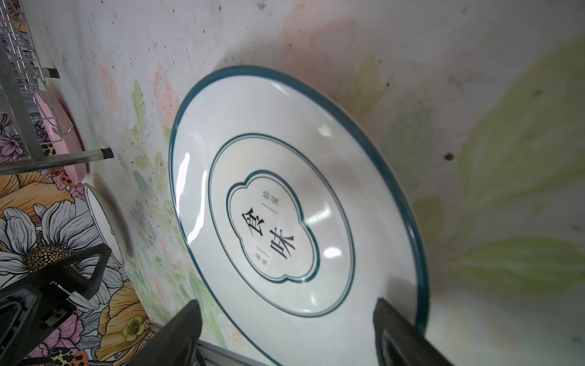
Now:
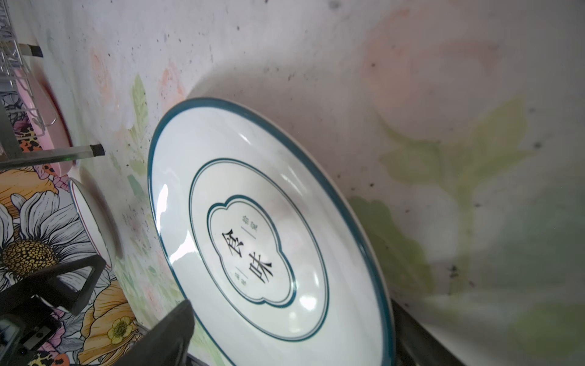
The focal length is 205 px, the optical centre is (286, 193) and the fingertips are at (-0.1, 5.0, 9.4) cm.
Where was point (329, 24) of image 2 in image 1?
[260, 20]
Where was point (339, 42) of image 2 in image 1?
[268, 32]
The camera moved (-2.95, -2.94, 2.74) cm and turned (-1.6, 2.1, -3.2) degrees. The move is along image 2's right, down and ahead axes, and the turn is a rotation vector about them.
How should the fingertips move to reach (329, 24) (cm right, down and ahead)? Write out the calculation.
Match in image 1: (260, 20)
Lens distortion: small
Without the rotation = (260, 20) rotated by (1.6, -2.1, 3.2) degrees = (262, 8)
Shift in x = 262 - 329 = -67 px
Pixels from centre = 262 - 286 = -24 px
Depth = (focal length * move right - pixels from centre * move ahead) / shift = (205 * (-2.95) - (-24) * 2.74) / (-67) = (-604.75 - (-65.76)) / (-67) = -538.99 / (-67) = 8.0 cm
Right of the camera ≈ 1.7 cm
Down from the camera ≈ -6.2 cm
From the fingertips = (right, down, depth) - fingertips = (1.7, -6.2, 8.0) - (-0.1, 5.0, 9.4) = (1.8, -11.2, -1.4) cm
Between the fingers? no
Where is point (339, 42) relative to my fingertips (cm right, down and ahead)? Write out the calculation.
Match in image 1: (268, 32)
Lens distortion: small
Without the rotation = (268, 32) rotated by (1.6, -2.1, 3.2) degrees = (269, 21)
Shift in x = 269 - 339 = -70 px
Pixels from centre = 269 - 286 = -17 px
Depth = (focal length * move right - pixels from centre * move ahead) / shift = (205 * (-2.95) - (-17) * 2.74) / (-70) = (-604.75 - (-46.58)) / (-70) = -558.17 / (-70) = 8.0 cm
Right of the camera ≈ 2.0 cm
Down from the camera ≈ -5.5 cm
From the fingertips = (right, down, depth) - fingertips = (2.0, -5.5, 8.0) - (-0.1, 5.0, 9.4) = (2.1, -10.5, -1.4) cm
Between the fingers? no
